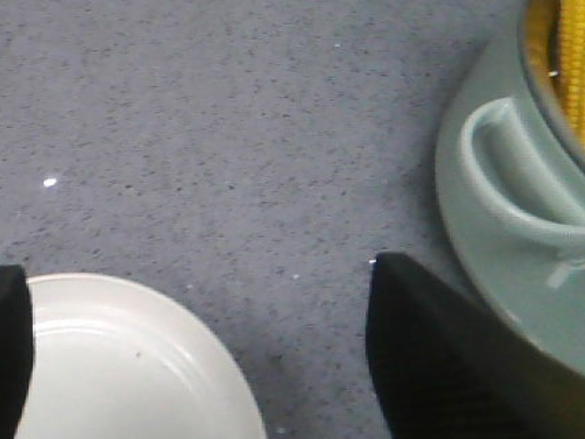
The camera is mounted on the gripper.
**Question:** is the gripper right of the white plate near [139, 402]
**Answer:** yes

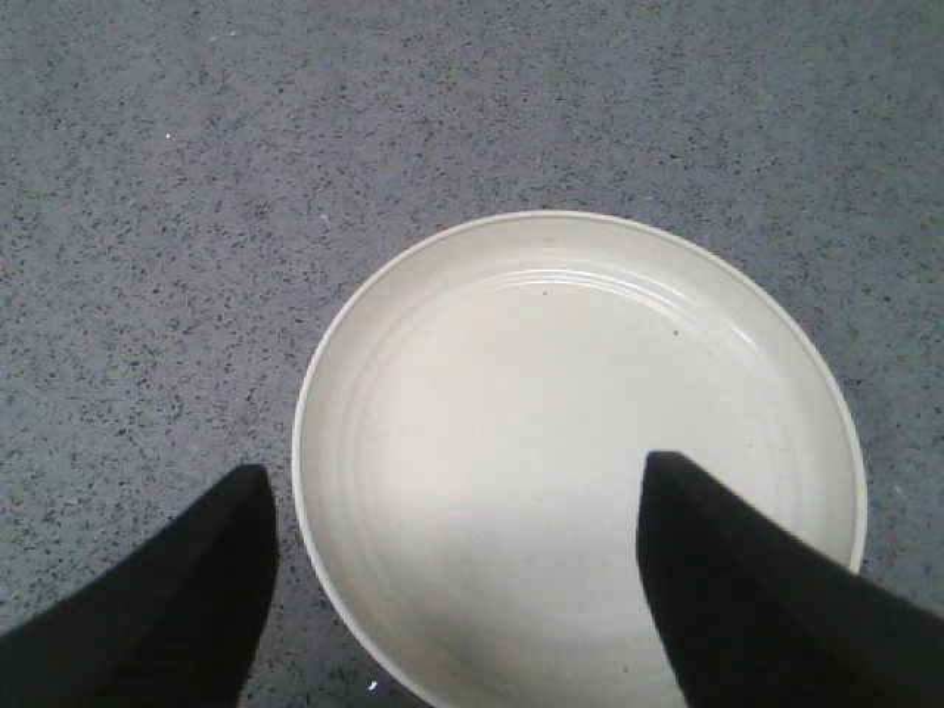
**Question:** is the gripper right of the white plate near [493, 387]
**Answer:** no

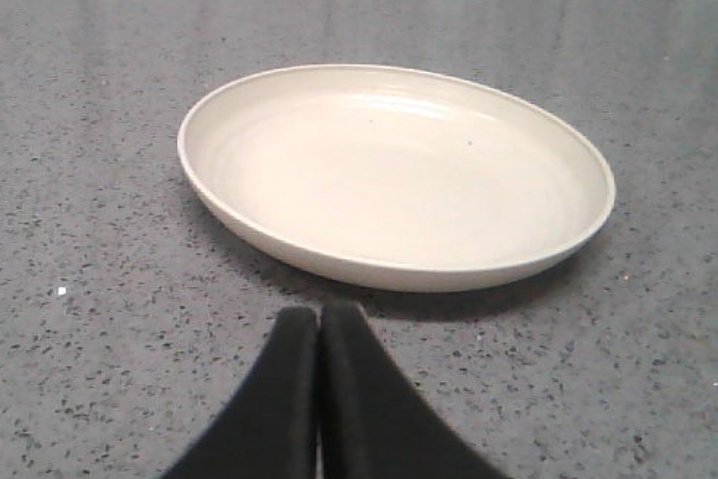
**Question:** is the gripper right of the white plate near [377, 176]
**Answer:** no

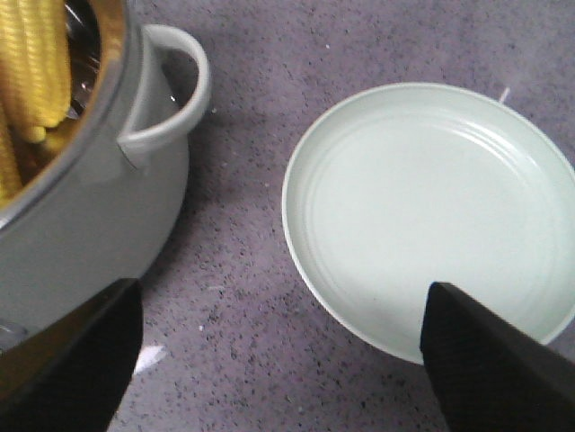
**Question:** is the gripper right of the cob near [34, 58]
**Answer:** yes

